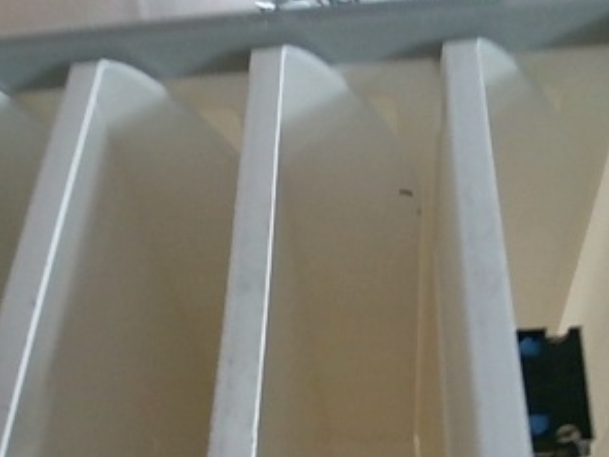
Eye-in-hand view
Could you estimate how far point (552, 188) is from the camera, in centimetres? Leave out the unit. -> 32.7
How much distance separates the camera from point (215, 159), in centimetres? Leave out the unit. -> 32.5
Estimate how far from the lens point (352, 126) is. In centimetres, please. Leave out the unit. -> 31.2
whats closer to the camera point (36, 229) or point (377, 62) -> point (36, 229)
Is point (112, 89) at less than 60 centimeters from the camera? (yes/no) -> yes
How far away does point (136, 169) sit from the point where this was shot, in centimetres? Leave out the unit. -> 31.7
